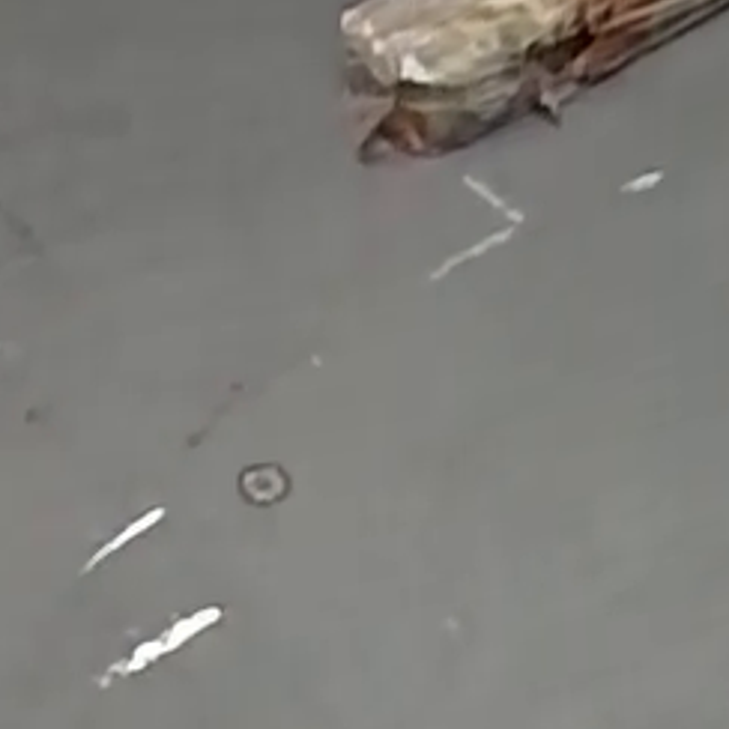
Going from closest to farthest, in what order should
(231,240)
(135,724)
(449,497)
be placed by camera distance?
(135,724) → (449,497) → (231,240)

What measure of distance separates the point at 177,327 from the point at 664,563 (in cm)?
13.4

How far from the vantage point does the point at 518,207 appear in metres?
0.446

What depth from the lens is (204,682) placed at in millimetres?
341

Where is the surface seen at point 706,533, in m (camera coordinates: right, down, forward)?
(0.076, 0.037, 0.366)

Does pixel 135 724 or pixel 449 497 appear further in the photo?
pixel 449 497

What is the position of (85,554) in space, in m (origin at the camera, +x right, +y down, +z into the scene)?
(-0.061, 0.041, 0.364)

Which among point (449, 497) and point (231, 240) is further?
point (231, 240)

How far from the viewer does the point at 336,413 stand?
15.48 inches

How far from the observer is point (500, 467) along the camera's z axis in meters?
0.383

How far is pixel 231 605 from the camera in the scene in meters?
0.352

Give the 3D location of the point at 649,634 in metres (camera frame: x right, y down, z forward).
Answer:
(0.060, 0.057, 0.346)

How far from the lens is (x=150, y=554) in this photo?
0.362 metres

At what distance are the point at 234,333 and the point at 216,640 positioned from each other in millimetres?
91

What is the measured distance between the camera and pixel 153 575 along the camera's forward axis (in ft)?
1.170

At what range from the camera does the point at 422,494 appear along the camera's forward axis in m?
0.380

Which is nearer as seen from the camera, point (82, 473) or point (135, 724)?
point (135, 724)

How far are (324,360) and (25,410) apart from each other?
0.071 meters

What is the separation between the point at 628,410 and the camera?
0.390 m

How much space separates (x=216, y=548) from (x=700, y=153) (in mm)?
184

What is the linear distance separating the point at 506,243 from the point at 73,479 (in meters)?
0.130

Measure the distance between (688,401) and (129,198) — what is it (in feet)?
0.515

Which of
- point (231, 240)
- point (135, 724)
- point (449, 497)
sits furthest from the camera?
point (231, 240)
